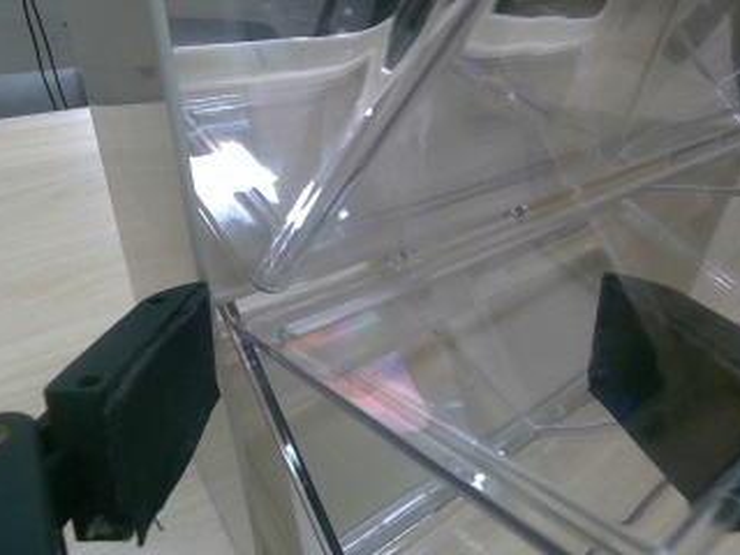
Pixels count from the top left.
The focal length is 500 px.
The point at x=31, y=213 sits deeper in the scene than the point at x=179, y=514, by 4.0 inches.
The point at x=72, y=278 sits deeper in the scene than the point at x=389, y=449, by 1.6 inches.
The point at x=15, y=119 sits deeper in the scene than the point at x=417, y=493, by 5.8 inches.
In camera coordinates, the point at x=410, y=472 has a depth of 8.3 inches.
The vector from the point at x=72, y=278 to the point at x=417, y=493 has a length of 8.0 inches.
